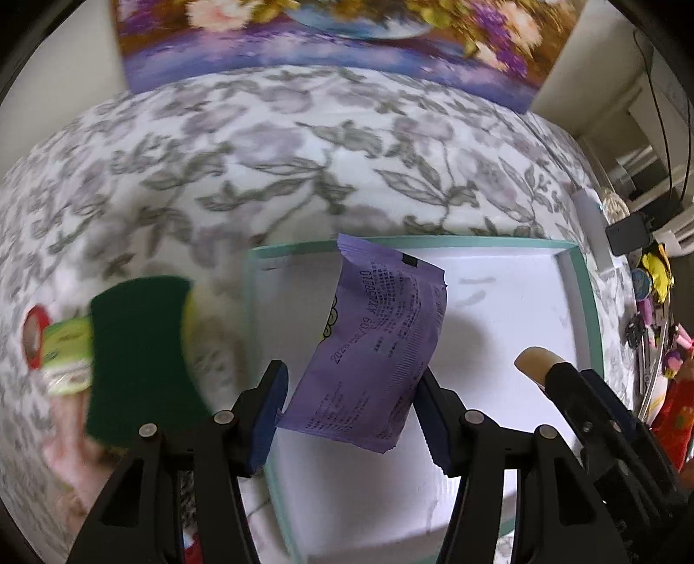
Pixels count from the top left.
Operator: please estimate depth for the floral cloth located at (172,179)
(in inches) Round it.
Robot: 7 in.
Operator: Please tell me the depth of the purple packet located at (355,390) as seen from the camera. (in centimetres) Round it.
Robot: 10 cm.
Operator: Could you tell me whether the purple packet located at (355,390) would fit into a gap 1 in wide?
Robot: No.
